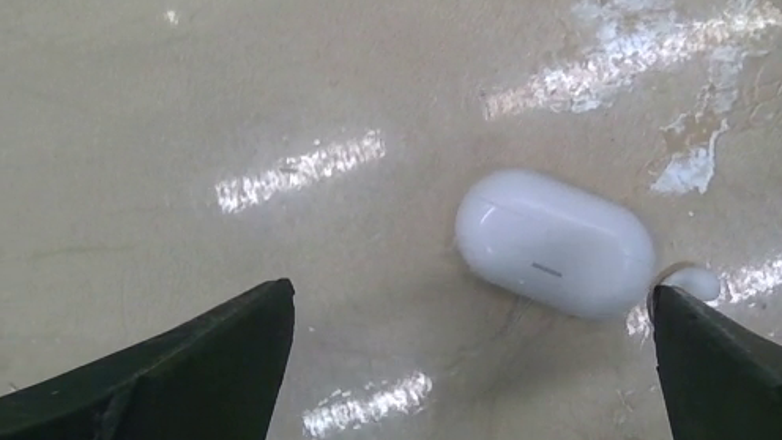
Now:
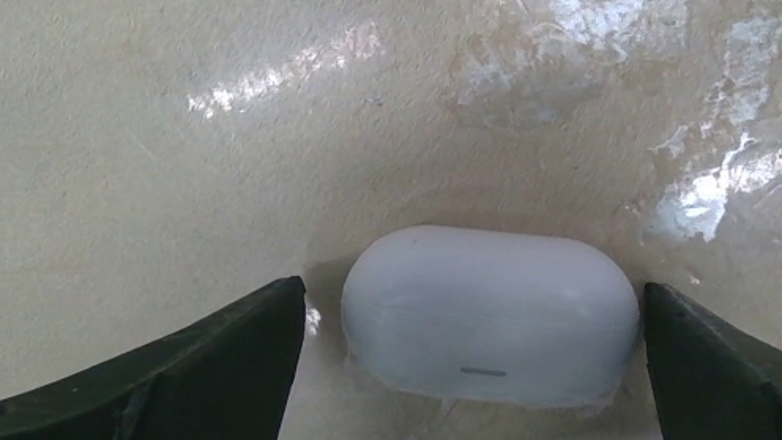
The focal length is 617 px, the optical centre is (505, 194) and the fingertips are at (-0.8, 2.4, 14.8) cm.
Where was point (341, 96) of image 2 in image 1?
[458, 88]
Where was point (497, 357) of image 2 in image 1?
[557, 258]
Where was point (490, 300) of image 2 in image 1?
[558, 212]
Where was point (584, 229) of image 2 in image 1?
[617, 183]
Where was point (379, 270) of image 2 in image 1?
[486, 190]
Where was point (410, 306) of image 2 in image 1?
[506, 213]
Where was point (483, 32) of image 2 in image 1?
[553, 50]
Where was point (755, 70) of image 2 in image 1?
[729, 79]
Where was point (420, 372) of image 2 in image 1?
[503, 263]
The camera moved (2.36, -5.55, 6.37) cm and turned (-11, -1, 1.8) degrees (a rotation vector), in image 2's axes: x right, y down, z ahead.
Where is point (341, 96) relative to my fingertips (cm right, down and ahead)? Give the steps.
In image 1: (458, 88)
Lens distortion: small
With the camera's turn undone = (458, 88) rotated by (11, 1, -1.8) degrees = (461, -38)
Parallax in y = -38 - 96 = -134 px
Pixels from centre = -38 - 194 = -232 px
Depth = (focal length · move down - pixels from centre · move ahead) / parallax = (617 · (-5.55) - (-232) · 6.37) / (-134) = (-3424.35 - (-1477.84)) / (-134) = -1946.51 / (-134) = 14.5 cm
Right of the camera = (x - centre x) · depth / focal length = (341 - 505) · 14.5 / 617 = -3.9 cm
Down from the camera = (y - centre y) · depth / focal length = (96 - 194) · 14.5 / 617 = -2.3 cm
From the fingertips = (right, down, depth) - fingertips = (-3.9, -2.3, 14.5) - (-0.8, 2.4, 14.8) = (-3.1, -4.7, -0.3) cm
Is that point where the fingertips would close? no
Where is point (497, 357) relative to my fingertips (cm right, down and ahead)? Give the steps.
In image 1: (557, 258)
Lens distortion: small
With the camera's turn undone = (557, 258) rotated by (11, 1, -1.8) degrees = (568, 137)
Parallax in y = 137 - 357 = -220 px
Pixels from centre = 137 - 194 = -57 px
Depth = (focal length · move down - pixels from centre · move ahead) / parallax = (617 · (-5.55) - (-57) · 6.37) / (-220) = (-3424.35 - (-363.09)) / (-220) = -3061.26 / (-220) = 13.9 cm
Right of the camera = (x - centre x) · depth / focal length = (497 - 505) · 13.9 / 617 = -0.2 cm
Down from the camera = (y - centre y) · depth / focal length = (357 - 194) · 13.9 / 617 = 3.7 cm
From the fingertips = (right, down, depth) - fingertips = (-0.2, 3.7, 13.9) - (-0.8, 2.4, 14.8) = (0.6, 1.3, -0.9) cm
Is that point where the fingertips would close? yes
